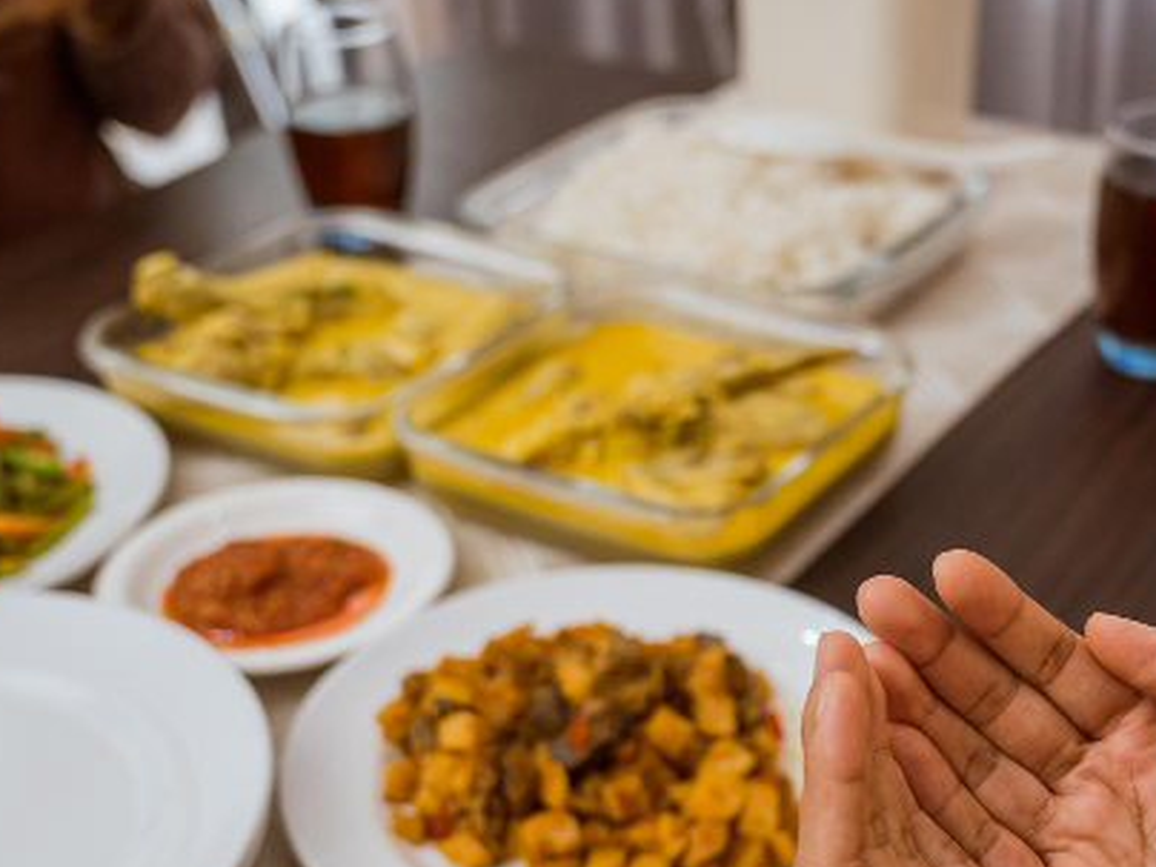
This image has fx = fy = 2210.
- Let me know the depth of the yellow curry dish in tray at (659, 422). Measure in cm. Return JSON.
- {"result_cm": 97.5}
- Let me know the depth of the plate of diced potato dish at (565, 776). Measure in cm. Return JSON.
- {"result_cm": 77.4}
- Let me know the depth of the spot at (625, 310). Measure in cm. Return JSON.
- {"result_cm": 108.6}
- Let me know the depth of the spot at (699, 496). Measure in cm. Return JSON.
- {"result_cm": 92.1}
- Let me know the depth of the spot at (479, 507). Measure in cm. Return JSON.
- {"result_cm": 98.1}
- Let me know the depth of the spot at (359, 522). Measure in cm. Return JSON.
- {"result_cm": 96.4}
